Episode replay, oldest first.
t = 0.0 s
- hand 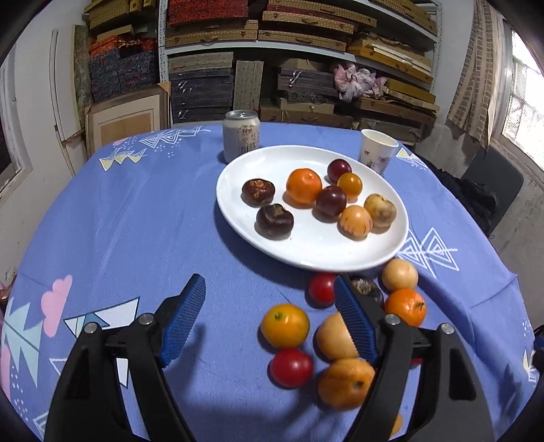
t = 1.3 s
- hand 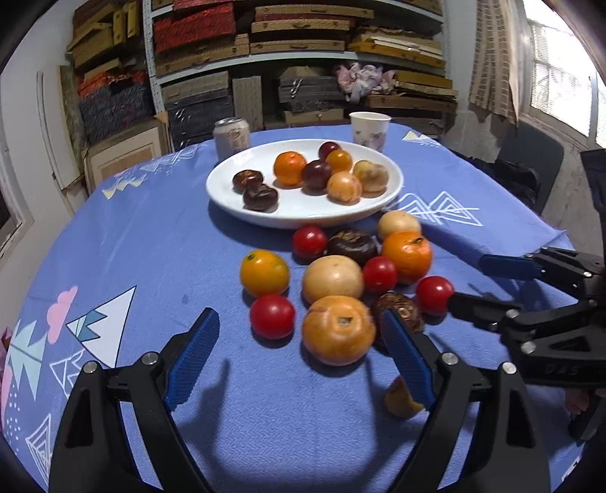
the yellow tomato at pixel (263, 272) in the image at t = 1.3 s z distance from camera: 159 mm
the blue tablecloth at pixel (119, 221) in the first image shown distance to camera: 239 mm
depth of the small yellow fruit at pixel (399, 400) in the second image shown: 98 mm
